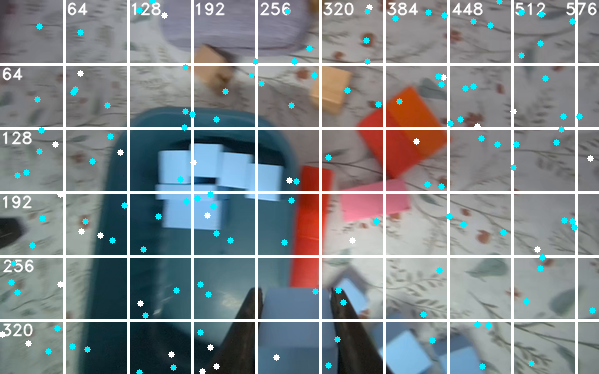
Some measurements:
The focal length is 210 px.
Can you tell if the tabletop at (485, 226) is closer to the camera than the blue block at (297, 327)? no
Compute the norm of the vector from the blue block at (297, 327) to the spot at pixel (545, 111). 277 mm
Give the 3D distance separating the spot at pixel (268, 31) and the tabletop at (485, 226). 264 mm
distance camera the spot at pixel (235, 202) 226 mm
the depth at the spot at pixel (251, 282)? 219 mm
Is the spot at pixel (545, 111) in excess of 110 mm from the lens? yes
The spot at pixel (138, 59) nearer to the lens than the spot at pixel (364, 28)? no
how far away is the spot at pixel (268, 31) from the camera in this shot 200 mm
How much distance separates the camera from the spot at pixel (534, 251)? 184 mm
